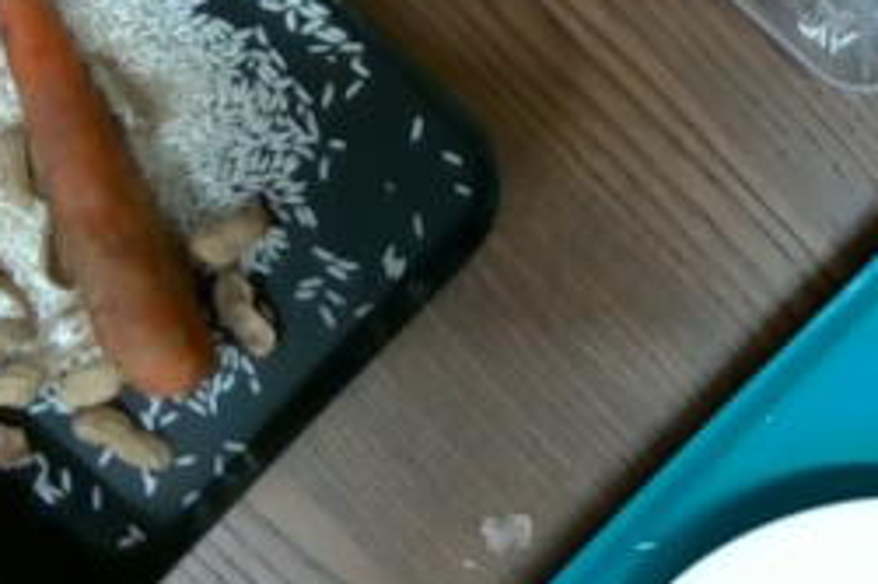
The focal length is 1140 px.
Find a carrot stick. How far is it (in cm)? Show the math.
Position in the image: (117, 236)
Endpoints: (38, 188), (127, 146)
Size in the image = √((127 - 38)² + (188 - 146)²) = 98 px
Real size ≈ 2.5 cm
Depth = focal length · real size / size in the image = 1140 · 2.5 / 98 = 29.1 cm
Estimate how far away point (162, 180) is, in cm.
31.7
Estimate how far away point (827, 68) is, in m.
0.307
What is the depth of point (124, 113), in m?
0.313
